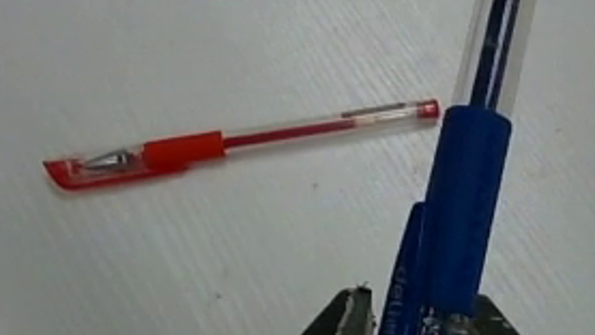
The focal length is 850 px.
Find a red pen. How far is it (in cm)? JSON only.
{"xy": [162, 157], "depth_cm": 31.5}
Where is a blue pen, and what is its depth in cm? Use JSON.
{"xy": [432, 286], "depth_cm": 11.6}
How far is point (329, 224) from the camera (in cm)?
31.6
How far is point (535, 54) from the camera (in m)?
0.346
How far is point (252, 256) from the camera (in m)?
0.310
